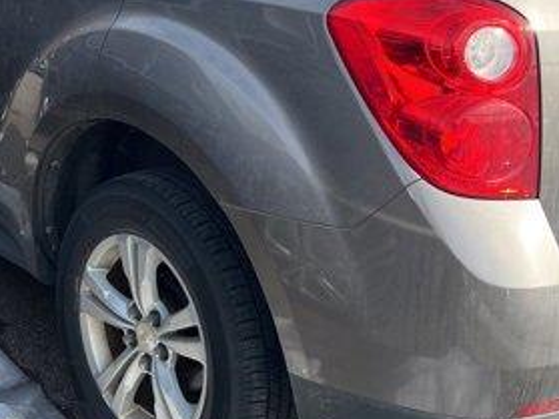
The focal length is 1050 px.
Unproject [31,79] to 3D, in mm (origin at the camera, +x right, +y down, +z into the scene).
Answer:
(-652, -342, 2753)

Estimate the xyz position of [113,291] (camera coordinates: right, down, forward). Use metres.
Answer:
(-0.42, 0.20, 2.68)

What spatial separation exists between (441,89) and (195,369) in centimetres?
99

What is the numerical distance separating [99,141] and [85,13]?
1.11ft

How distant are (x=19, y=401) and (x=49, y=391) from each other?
117 mm

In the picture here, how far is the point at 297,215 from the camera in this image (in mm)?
2092

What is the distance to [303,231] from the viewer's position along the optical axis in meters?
2.09

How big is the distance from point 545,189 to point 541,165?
0.05m

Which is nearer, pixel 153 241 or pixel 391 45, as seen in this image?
pixel 391 45

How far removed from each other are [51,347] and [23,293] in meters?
0.42

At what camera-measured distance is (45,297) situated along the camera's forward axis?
3683 mm

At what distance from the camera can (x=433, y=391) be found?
81.4 inches

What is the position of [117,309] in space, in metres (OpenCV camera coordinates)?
(-0.40, 0.25, 2.66)

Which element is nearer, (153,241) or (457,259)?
(457,259)

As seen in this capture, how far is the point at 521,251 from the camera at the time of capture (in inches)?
78.3

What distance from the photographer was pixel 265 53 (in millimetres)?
2132

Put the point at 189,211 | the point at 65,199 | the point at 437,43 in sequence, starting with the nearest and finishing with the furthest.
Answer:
the point at 437,43 → the point at 189,211 → the point at 65,199

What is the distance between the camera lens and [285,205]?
6.91 ft

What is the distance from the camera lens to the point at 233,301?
7.50 feet

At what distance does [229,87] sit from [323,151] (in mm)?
273

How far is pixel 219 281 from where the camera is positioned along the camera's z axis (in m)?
2.29

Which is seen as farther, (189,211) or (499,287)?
(189,211)

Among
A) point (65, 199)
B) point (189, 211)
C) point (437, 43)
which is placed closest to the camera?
point (437, 43)
